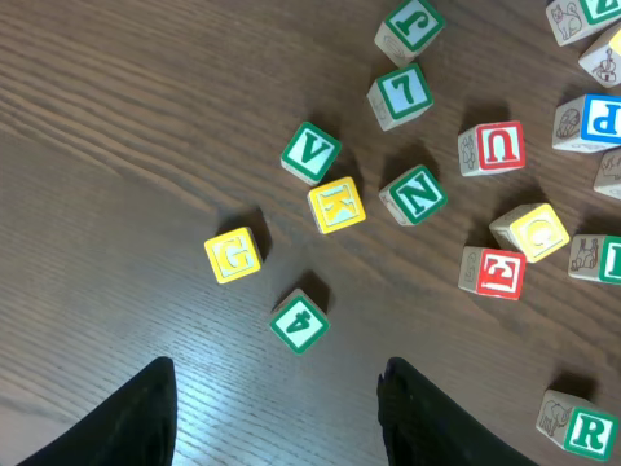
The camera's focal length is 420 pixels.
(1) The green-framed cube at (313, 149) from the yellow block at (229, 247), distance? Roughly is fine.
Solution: 3in.
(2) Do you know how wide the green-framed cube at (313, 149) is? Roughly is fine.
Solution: 1in.
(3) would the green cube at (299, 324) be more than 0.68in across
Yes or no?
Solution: Yes.
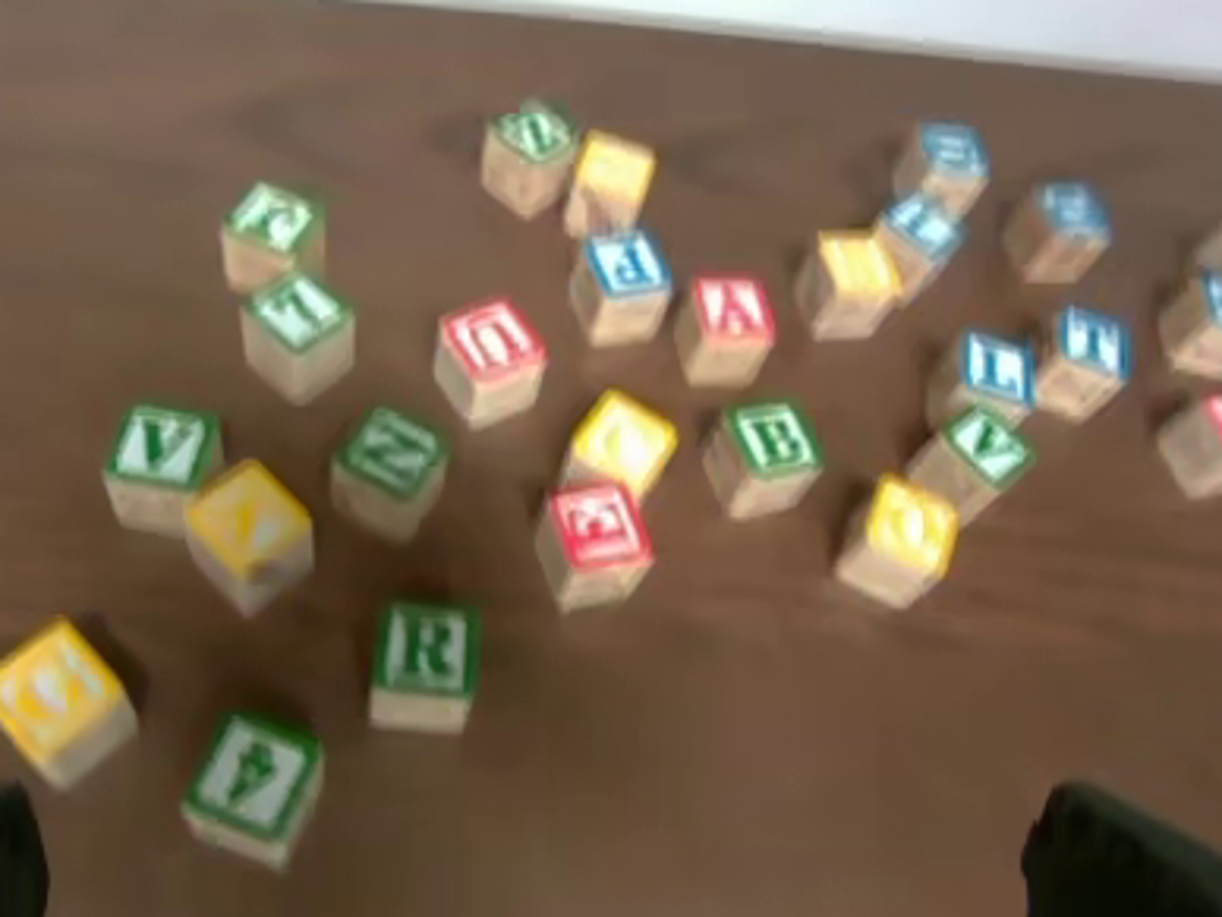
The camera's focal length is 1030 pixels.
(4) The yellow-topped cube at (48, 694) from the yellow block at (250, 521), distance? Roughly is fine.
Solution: 3in.
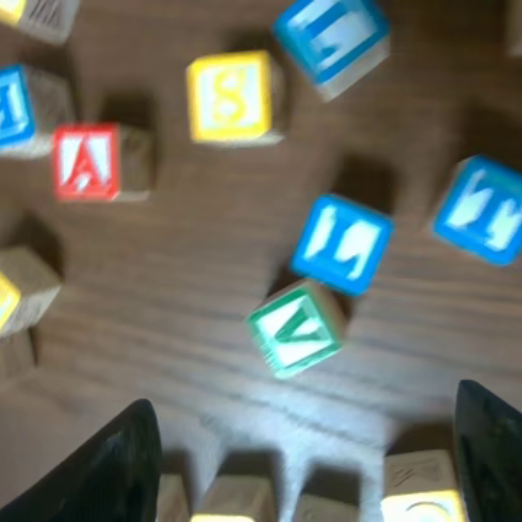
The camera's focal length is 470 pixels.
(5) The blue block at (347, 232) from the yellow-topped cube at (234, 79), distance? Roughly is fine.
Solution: 3in.
